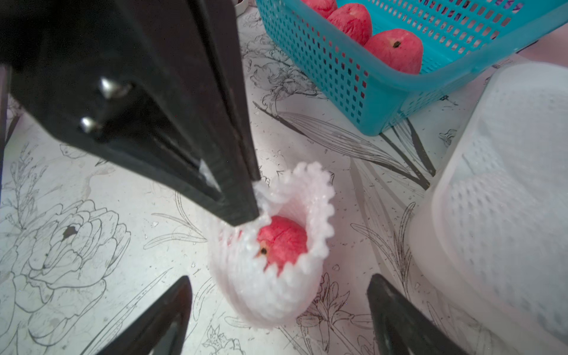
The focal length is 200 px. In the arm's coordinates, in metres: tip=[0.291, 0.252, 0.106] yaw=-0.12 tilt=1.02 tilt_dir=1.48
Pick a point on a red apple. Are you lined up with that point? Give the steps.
Red apple: at (395, 46)
Where the gripper would land, going straight down: (285, 297)
Error right in the picture ~ 0.125 m
Error up in the picture ~ 0.222 m
Picture right, in the arm's axes = (cos(yaw), sin(yaw)) = (cos(-0.12), sin(-0.12)) = (0.993, -0.120)
Picture up, in the arm's axes = (-sin(yaw), cos(yaw)) = (0.120, 0.993)
Move = error right * picture right + error up * picture up = 0.125 * (0.993, -0.120) + 0.222 * (0.120, 0.993) = (0.151, 0.205) m
Target = tip + move = (0.291, 0.252) + (0.151, 0.205) = (0.442, 0.457) m
Distance to move = sqrt(0.151**2 + 0.205**2) = 0.255 m
Lined up (within 0.02 m)? 0.255 >= 0.02, so no
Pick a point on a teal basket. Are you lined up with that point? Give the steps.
Teal basket: at (470, 33)
Where the gripper would land, going straight down: (285, 297)
Error right in the picture ~ 0.254 m
Error up in the picture ~ 0.288 m
Picture right, in the arm's axes = (cos(yaw), sin(yaw)) = (cos(-0.12), sin(-0.12)) = (0.993, -0.120)
Picture up, in the arm's axes = (-sin(yaw), cos(yaw)) = (0.120, 0.993)
Move = error right * picture right + error up * picture up = 0.254 * (0.993, -0.120) + 0.288 * (0.120, 0.993) = (0.287, 0.256) m
Target = tip + move = (0.291, 0.252) + (0.287, 0.256) = (0.578, 0.508) m
Distance to move = sqrt(0.287**2 + 0.256**2) = 0.385 m
Lined up (within 0.02 m)? 0.385 >= 0.02, so no
